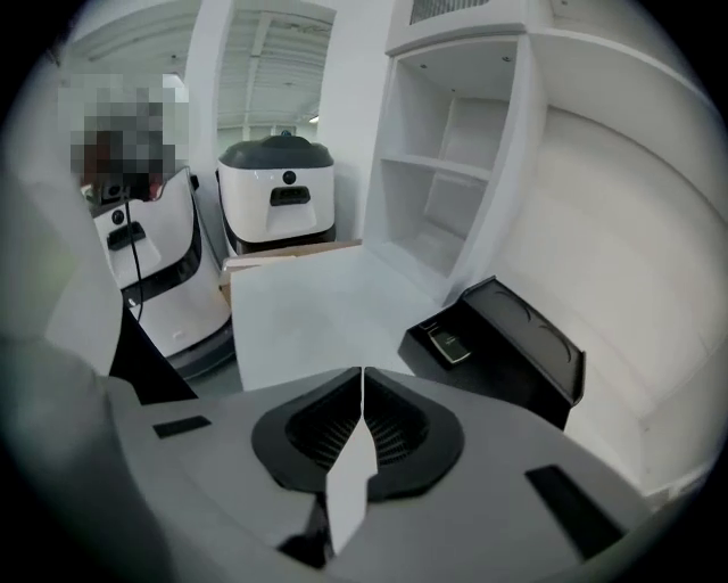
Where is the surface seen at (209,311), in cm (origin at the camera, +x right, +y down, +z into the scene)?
(-79.3, 11.6, 69.3)

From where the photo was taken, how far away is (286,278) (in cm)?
34.8

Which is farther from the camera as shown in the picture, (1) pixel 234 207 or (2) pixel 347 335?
(1) pixel 234 207

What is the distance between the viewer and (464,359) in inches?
8.79

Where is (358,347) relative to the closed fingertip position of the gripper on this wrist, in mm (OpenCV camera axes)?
(-4, 35, 140)

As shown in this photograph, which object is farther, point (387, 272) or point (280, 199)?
point (280, 199)

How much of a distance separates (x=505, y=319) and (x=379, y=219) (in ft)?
1.251

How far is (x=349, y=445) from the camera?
145 millimetres

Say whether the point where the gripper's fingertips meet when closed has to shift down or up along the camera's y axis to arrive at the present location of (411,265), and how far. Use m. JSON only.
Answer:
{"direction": "up", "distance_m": 0.112}

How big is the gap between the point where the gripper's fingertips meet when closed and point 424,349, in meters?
0.113

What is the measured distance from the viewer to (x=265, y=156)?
0.488 metres

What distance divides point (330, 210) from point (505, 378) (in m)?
0.878

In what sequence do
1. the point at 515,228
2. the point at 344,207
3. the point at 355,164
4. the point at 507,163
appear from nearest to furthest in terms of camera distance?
the point at 507,163 < the point at 515,228 < the point at 355,164 < the point at 344,207

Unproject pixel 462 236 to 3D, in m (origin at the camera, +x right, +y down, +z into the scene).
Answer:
(0.292, -0.159, 0.474)

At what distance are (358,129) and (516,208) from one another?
0.815 m

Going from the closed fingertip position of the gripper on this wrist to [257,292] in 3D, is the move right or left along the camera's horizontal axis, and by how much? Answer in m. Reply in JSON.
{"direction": "left", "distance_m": 0.205}

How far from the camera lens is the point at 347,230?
1.034 metres

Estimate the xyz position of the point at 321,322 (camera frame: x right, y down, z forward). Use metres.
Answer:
(-0.073, 0.056, 0.273)

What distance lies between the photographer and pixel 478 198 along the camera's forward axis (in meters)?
0.396

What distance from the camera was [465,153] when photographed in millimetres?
373

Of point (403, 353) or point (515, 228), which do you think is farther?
point (515, 228)

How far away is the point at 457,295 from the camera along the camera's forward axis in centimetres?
35.1

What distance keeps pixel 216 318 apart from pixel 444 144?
1.233 metres

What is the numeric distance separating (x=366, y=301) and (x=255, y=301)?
21.0cm

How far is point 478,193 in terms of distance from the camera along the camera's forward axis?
0.391m

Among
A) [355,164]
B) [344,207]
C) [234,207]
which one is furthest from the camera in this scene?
[344,207]

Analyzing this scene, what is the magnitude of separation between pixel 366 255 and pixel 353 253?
38mm
